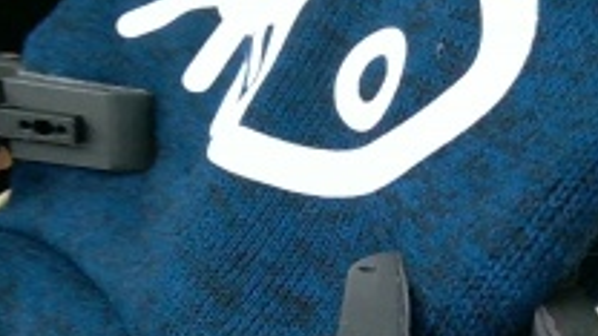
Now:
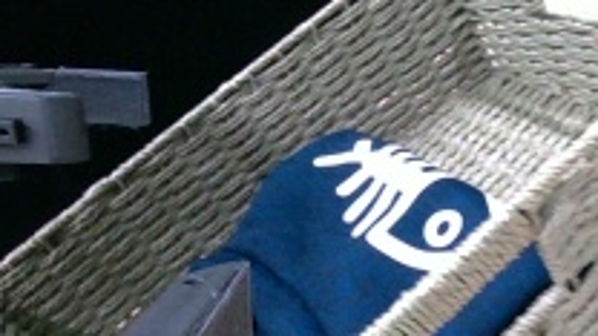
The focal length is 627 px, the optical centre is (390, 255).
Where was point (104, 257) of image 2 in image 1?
hidden
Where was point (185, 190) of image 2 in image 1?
hidden
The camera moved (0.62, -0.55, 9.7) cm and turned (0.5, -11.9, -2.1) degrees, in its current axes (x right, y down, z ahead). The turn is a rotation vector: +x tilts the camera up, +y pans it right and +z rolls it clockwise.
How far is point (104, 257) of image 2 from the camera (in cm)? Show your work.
Match in image 1: hidden, so can't triangulate
Estimated depth ≈ 39.5 cm
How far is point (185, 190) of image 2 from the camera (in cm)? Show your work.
Match in image 1: hidden, so can't triangulate
Estimated depth ≈ 40.6 cm
